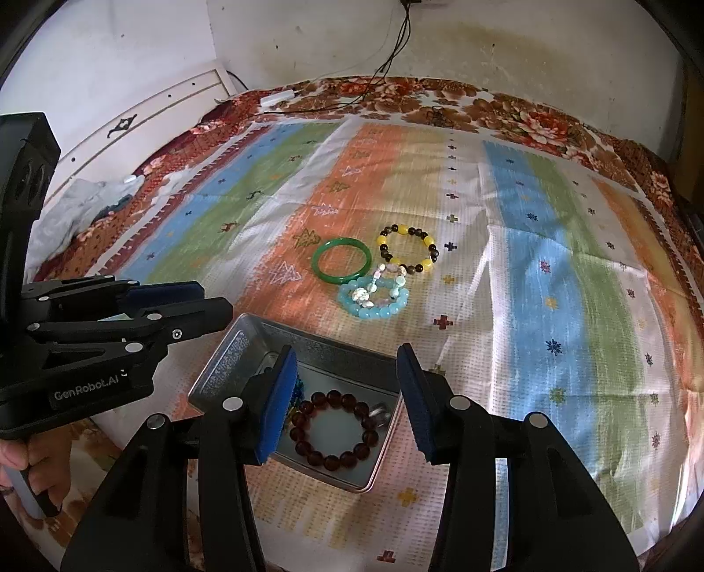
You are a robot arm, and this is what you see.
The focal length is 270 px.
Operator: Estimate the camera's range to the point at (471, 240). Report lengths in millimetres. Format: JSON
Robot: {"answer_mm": 329}
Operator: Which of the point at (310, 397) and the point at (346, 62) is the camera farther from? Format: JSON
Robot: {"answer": "point at (346, 62)"}
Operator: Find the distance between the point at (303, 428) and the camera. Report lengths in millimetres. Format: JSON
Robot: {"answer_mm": 203}
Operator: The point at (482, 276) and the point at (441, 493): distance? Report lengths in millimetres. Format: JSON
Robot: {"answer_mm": 236}
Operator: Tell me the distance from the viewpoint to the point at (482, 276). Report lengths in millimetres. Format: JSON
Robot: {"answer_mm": 292}
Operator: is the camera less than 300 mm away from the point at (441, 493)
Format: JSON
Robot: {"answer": true}
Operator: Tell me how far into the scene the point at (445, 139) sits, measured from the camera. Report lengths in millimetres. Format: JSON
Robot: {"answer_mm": 552}
